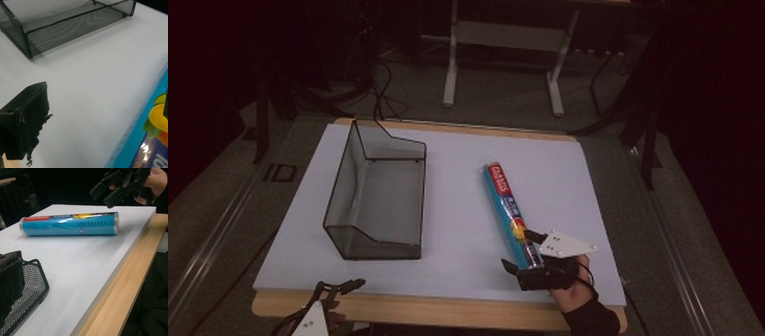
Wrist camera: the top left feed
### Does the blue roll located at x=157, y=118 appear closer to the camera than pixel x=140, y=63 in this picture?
Yes.

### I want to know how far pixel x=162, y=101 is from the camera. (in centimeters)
About 16.0 cm.

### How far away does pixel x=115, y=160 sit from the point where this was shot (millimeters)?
About 130 mm.

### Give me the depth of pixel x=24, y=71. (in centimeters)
About 27.4 cm.

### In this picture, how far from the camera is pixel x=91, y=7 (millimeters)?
About 468 mm.

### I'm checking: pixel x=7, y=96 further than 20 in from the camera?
No.

